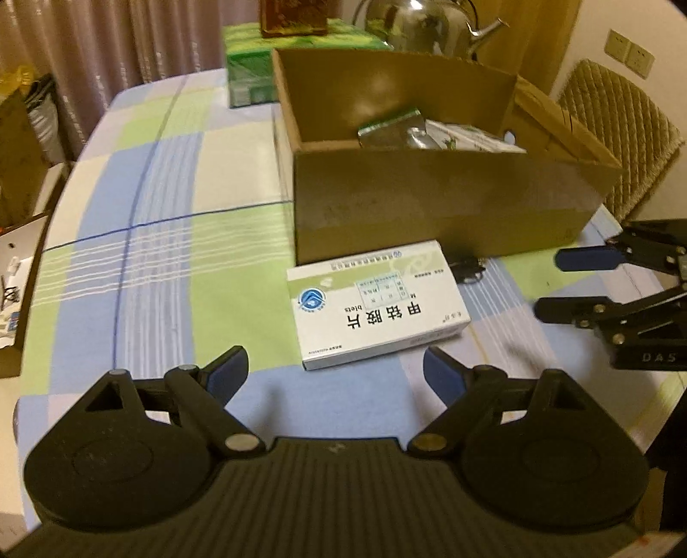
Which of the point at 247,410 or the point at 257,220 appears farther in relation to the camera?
the point at 257,220

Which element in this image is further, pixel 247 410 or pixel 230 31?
pixel 230 31

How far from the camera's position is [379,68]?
295 mm

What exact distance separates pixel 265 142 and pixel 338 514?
389mm

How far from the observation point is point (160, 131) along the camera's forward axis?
1.190 ft

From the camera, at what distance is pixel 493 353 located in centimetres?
22.1

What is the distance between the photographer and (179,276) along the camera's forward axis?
240mm

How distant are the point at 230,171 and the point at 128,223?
127 mm

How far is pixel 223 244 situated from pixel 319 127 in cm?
18.5

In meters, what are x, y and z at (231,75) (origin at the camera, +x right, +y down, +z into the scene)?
(-0.151, -0.281, 0.359)

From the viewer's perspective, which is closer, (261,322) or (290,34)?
(261,322)

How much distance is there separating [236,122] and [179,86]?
0.227m

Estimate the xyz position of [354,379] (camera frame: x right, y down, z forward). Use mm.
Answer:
(11, 71, 203)

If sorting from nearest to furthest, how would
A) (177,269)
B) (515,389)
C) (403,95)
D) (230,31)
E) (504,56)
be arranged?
(515,389)
(177,269)
(403,95)
(230,31)
(504,56)

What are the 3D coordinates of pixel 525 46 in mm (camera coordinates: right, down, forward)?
(552, -670, 612)

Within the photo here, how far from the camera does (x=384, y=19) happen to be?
44.1 cm

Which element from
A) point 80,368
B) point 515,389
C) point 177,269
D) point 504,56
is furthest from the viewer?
point 504,56

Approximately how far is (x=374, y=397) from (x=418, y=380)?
0.034 metres

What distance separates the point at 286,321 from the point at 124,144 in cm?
36.5

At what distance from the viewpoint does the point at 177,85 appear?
0.459m

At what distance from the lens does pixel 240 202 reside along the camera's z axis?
296 mm

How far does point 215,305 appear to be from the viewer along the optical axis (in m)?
0.228

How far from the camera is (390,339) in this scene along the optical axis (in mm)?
195
